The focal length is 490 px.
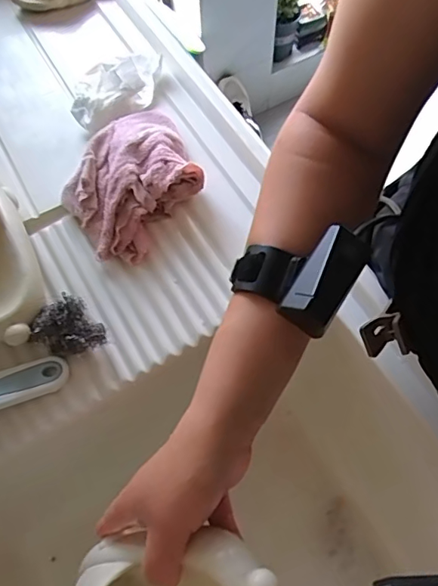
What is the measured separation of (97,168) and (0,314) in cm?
17.8

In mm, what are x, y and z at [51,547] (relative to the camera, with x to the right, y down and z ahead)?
(-194, 295, 576)

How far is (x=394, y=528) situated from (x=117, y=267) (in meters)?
0.444

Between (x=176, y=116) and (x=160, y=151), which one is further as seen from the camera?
(x=176, y=116)

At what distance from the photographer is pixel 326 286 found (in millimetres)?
299

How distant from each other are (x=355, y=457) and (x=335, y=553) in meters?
0.111

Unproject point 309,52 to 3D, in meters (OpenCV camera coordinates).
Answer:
(0.299, -0.797, 1.620)

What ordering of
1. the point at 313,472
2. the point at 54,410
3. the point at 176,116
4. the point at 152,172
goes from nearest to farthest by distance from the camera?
the point at 54,410, the point at 152,172, the point at 176,116, the point at 313,472

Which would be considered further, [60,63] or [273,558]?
[60,63]

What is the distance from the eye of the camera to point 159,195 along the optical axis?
1.586 feet

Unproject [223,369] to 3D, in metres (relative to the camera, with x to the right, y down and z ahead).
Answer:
(0.003, 0.051, 0.326)

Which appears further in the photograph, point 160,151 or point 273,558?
point 273,558

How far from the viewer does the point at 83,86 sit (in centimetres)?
55.5

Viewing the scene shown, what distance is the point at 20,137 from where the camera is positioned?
1.772 ft

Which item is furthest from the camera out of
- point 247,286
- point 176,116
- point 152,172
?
point 176,116

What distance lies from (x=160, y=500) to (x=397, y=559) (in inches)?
15.78

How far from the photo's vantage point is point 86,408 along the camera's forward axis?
443mm

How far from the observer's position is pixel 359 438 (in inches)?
24.44

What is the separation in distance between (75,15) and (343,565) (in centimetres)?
76.2

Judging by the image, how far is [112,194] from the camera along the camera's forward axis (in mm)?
474

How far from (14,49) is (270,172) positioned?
45.2 cm

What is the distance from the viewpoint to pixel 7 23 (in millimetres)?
636

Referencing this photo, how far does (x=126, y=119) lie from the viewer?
528 millimetres
